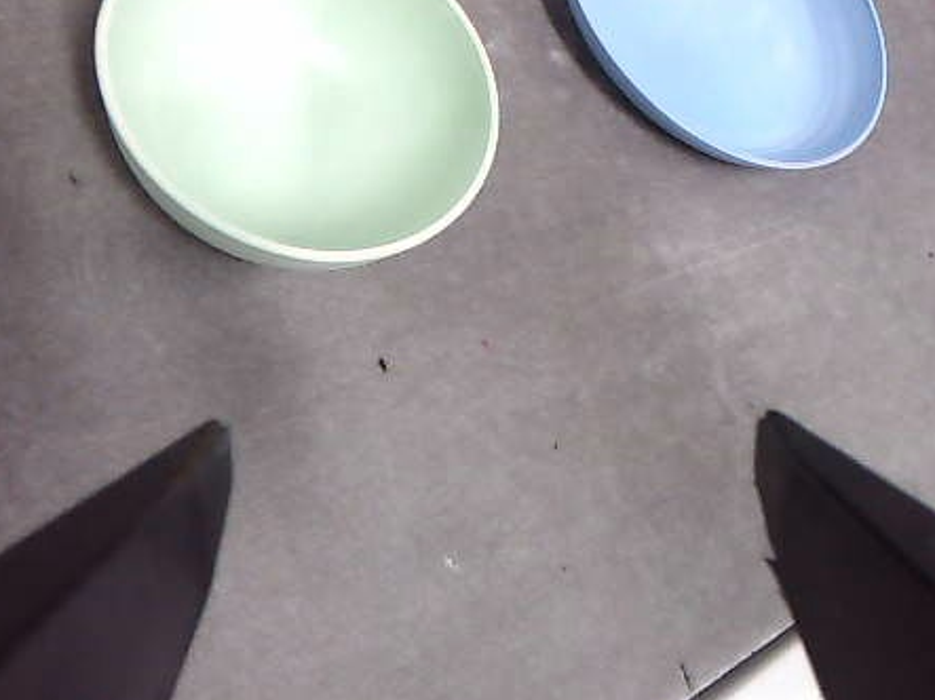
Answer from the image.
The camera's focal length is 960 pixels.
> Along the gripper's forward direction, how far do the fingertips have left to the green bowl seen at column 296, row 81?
Close to 26.4 cm.
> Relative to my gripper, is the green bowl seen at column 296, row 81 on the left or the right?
Left for the green bowl seen at column 296, row 81.
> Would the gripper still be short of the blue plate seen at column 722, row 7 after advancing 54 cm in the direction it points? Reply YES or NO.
NO.
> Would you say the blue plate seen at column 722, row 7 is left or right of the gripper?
Right, that's it.
